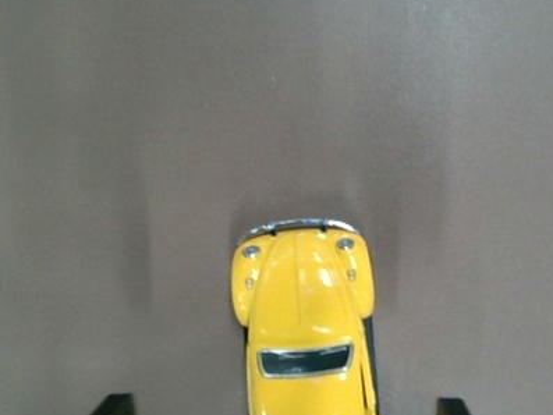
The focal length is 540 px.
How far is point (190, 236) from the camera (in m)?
0.188
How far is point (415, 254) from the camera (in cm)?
19.0
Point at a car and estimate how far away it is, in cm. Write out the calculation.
Location: (302, 290)
Edges: (247, 381), (375, 372)
Size in the image = sqrt((375 - 247)**2 + (381 - 372)**2) = 128 px
True size ~ 4.0 cm
Distance = focal length * true size / size in the image = 540 * 4.0 / 128 = 16.9 cm
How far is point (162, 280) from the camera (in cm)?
19.0
